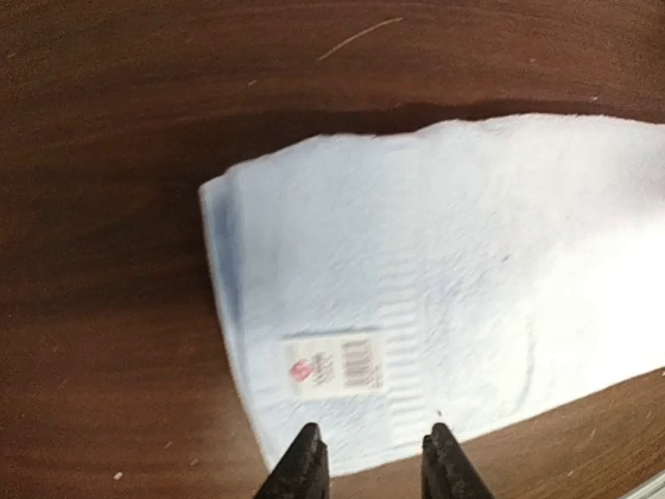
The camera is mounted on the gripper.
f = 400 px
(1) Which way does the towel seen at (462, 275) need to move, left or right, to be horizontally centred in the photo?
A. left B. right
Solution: A
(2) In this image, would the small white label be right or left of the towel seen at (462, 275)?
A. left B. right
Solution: A
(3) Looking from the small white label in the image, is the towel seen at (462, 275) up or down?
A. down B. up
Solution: B
